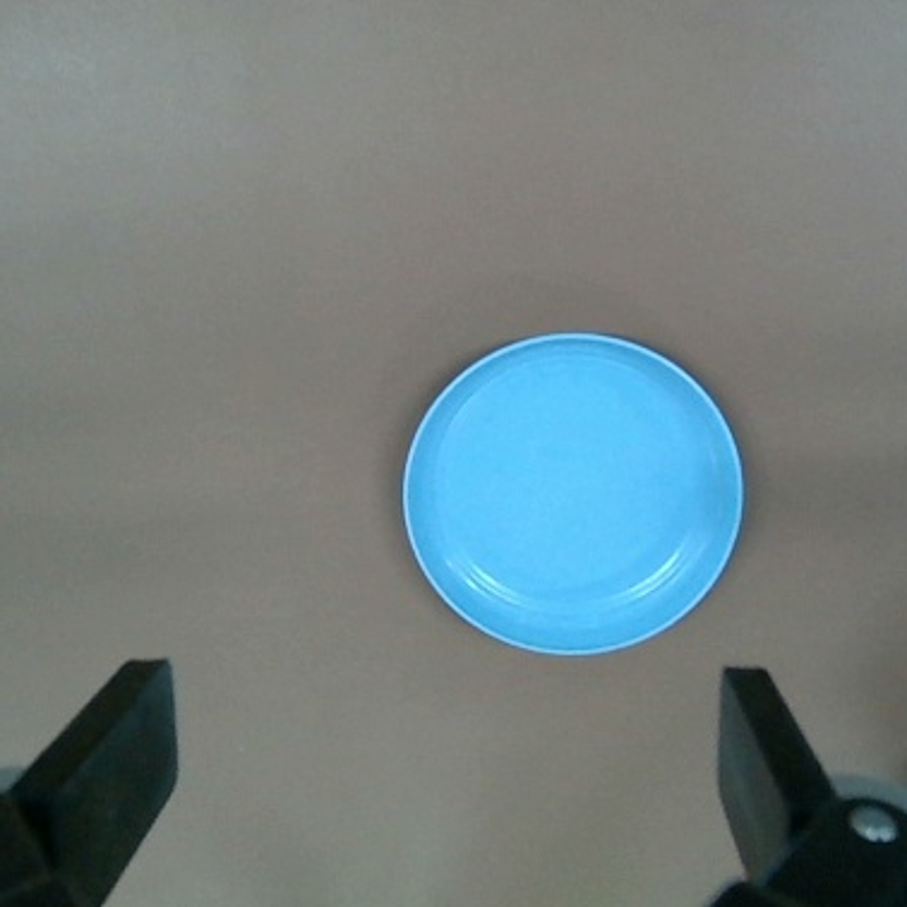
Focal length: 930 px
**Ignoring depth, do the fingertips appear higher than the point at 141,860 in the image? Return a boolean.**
true

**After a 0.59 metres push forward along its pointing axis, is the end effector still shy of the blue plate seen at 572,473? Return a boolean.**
false

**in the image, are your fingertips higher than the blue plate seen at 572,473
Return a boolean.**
false

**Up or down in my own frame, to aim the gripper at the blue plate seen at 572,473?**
down

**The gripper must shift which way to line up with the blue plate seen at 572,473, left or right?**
right

